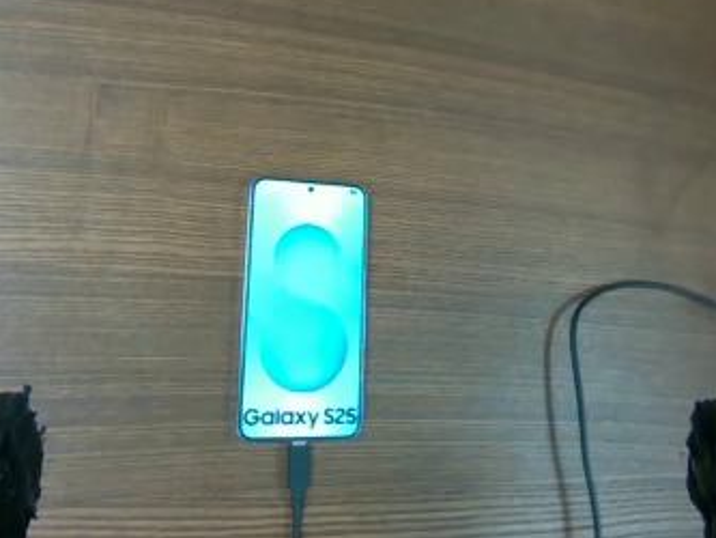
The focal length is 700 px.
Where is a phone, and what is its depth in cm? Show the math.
Position in the image: (302, 381)
Opposite edges: (300, 438), (306, 182)
Size in the image = sqrt((306 - 300)^2 + (438 - 182)^2) = 256 px
Actual size: about 14.4 cm
Depth = focal length * actual size / size in the image = 700 * 14.4 / 256 = 39.4 cm
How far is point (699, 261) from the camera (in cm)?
51.1
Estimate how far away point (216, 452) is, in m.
0.375
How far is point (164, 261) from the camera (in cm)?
38.4
